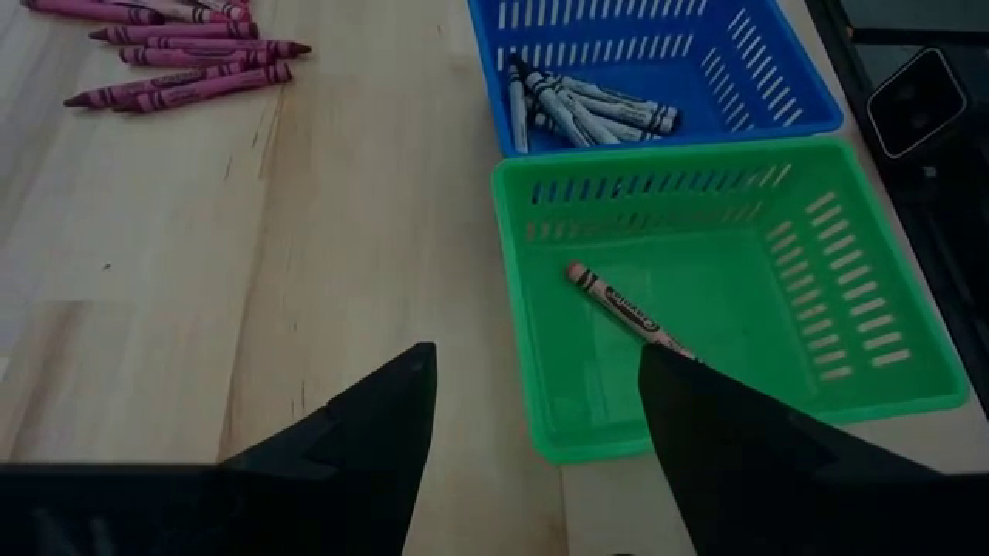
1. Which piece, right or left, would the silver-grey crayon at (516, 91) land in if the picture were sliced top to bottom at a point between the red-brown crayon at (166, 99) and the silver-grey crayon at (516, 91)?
Right.
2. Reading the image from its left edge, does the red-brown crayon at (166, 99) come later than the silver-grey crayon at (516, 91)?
No.
